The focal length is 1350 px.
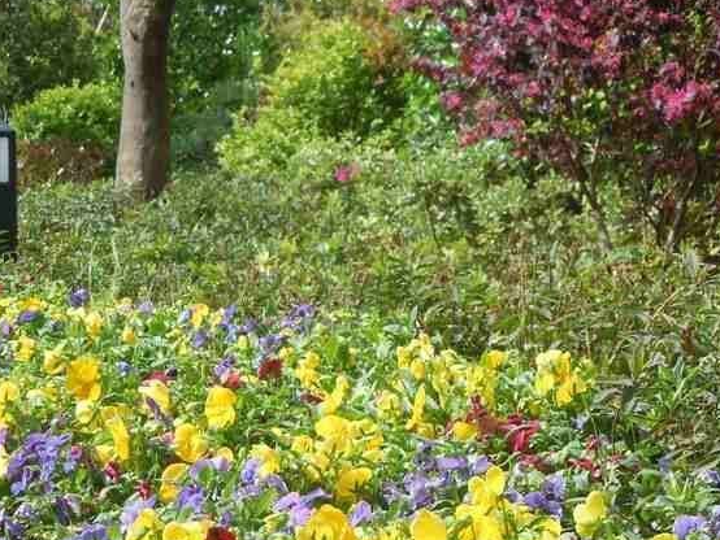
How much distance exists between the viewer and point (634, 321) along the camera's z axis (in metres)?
4.00

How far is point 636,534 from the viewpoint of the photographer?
7.70 ft

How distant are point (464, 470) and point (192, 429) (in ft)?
1.82

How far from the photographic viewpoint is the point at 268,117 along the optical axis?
14.2 metres

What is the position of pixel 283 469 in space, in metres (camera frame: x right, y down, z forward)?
(-0.15, 0.39, 2.61)

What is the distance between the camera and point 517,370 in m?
3.36

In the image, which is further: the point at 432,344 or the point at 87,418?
the point at 432,344

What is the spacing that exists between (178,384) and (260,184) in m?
6.68

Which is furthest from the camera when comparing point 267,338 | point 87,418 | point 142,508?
point 267,338

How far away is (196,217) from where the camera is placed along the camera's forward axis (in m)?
8.11

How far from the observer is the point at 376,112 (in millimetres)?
14184

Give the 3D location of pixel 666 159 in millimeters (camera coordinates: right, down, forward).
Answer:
(1327, -481, 5874)

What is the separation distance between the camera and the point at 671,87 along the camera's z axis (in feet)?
18.6

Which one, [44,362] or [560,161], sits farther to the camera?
[560,161]

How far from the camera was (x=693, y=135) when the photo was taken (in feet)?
18.9

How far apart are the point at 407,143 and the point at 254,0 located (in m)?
9.27

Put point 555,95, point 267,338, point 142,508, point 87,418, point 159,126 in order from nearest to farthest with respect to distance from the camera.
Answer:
point 142,508
point 87,418
point 267,338
point 555,95
point 159,126

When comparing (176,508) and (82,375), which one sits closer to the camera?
(176,508)

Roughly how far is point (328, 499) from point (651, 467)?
73 centimetres

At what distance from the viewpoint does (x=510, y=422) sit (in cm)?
303

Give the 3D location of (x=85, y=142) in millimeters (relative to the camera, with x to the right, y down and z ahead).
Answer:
(-3359, -1564, 16464)

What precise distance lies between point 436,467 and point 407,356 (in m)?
0.69

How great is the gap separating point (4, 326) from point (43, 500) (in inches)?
55.4
